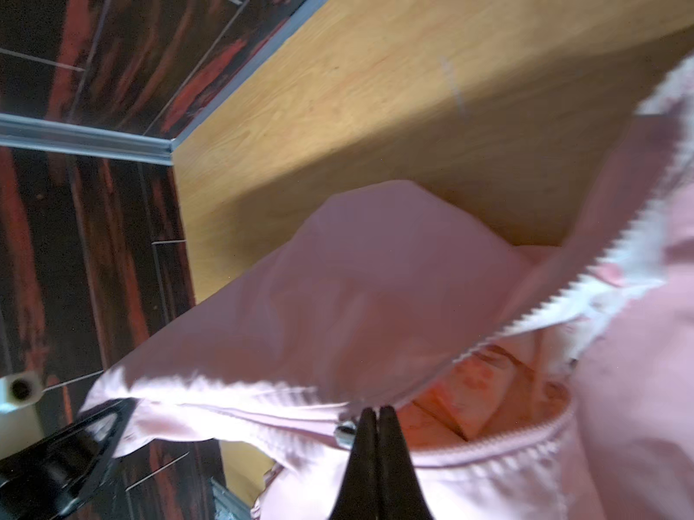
Q: dist the spot at pixel (x=209, y=273) to the spot at pixel (x=645, y=444)?
A) 13.2 inches
B) 92.3 inches
C) 48.3 inches
D) 25.3 inches
A: D
Q: Of the two, the spot at pixel (x=500, y=54) and the spot at pixel (x=209, y=273), which one is farther back?
A) the spot at pixel (x=500, y=54)
B) the spot at pixel (x=209, y=273)
A: B
Q: Less than 9 inches from the camera: is that where the spot at pixel (x=209, y=134) is?
A) No
B) Yes
A: A
Q: Guess how far the spot at pixel (x=239, y=115) is from the lens.
A) 18.3 inches
B) 11.4 inches
A: A
Q: The spot at pixel (x=172, y=202) or the spot at pixel (x=573, y=365): which one is farther away from the camera?
A) the spot at pixel (x=573, y=365)
B) the spot at pixel (x=172, y=202)
A: B
Q: Are the camera and the spot at pixel (x=645, y=444) separated by more than 13 inches?
A) No
B) Yes
A: A
